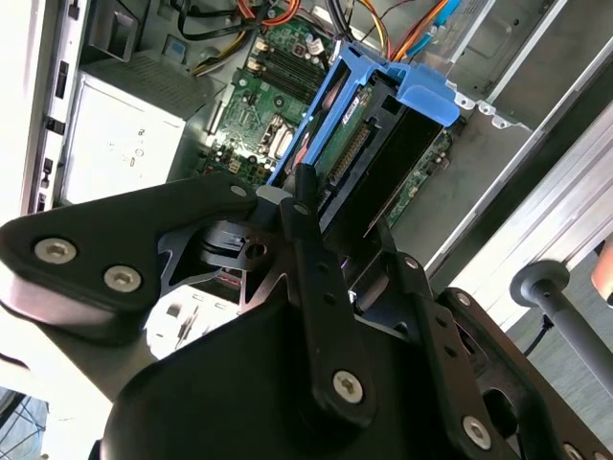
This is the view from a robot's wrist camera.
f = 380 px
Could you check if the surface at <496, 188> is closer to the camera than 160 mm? No.
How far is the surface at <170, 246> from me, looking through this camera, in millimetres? Approximately 88 mm.
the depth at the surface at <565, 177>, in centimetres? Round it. Approximately 47 cm.
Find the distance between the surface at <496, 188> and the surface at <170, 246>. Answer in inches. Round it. Approximately 11 in.
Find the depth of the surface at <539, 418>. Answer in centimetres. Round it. Approximately 8 cm.
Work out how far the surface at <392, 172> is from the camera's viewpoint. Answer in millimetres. Approximately 128 mm.
